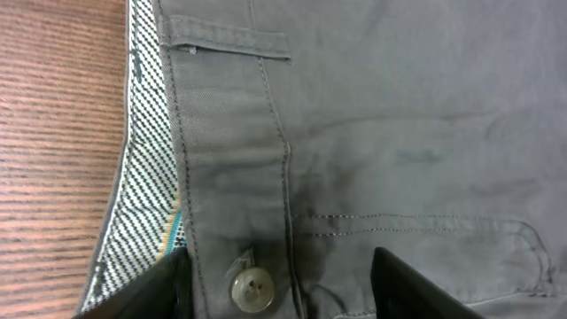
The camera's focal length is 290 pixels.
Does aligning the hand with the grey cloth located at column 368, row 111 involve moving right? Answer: Yep
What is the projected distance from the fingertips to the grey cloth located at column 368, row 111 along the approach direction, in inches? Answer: 2.7
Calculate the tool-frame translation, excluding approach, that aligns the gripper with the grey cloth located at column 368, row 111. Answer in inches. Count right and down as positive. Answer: (1.7, -1.2)
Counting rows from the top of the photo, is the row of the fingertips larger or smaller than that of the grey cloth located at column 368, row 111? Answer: Larger
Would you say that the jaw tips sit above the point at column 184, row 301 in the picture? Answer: Yep
